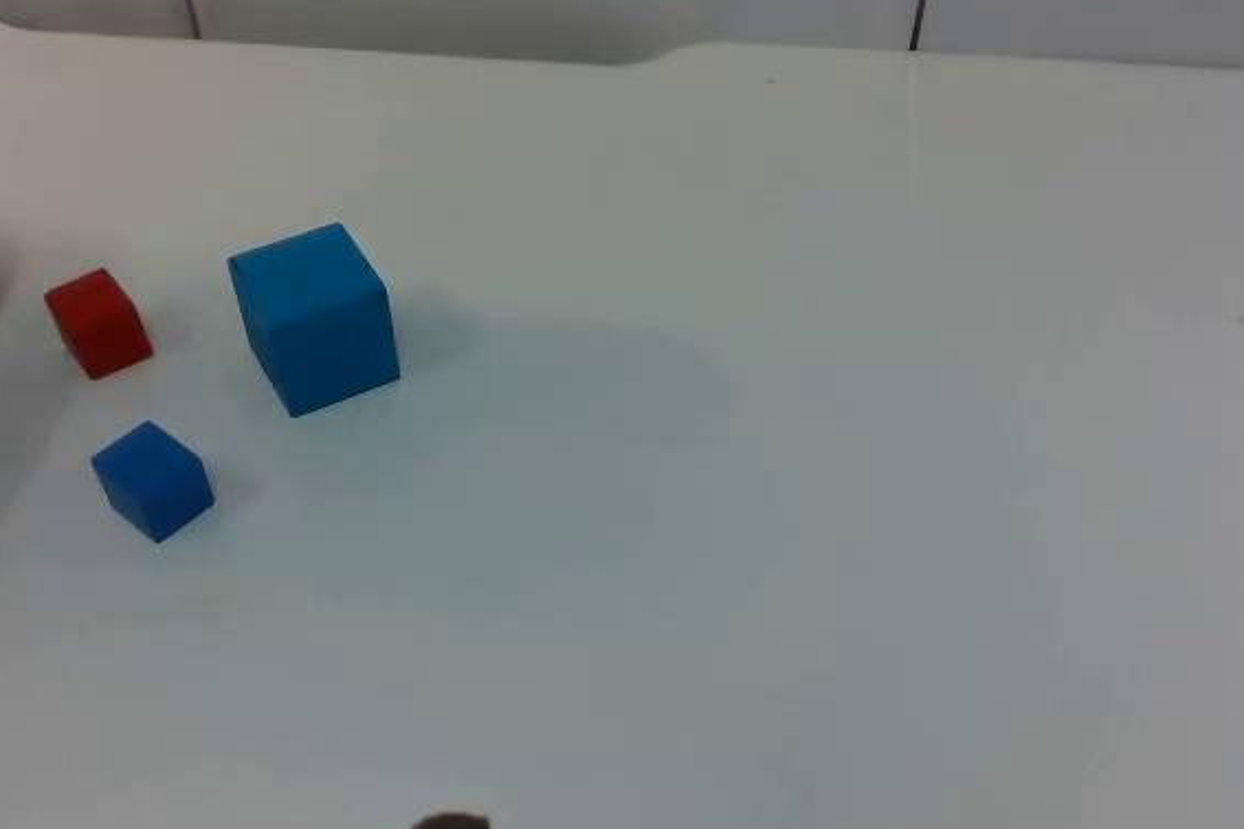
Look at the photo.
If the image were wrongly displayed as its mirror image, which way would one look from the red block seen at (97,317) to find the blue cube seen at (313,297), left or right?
Left

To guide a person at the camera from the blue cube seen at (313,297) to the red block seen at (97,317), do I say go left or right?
Left

